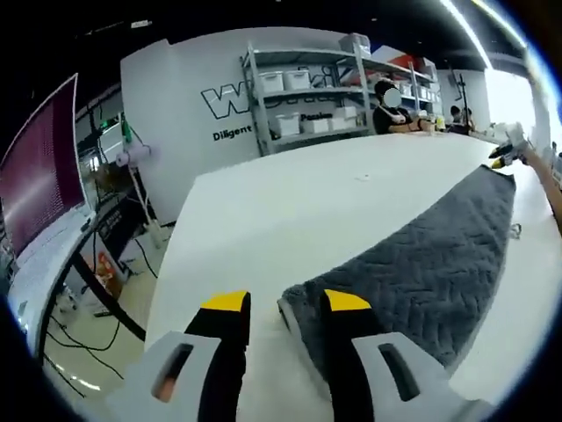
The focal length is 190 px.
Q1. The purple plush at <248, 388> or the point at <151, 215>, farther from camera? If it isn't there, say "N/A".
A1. N/A

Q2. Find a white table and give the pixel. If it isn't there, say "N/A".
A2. <290, 198>

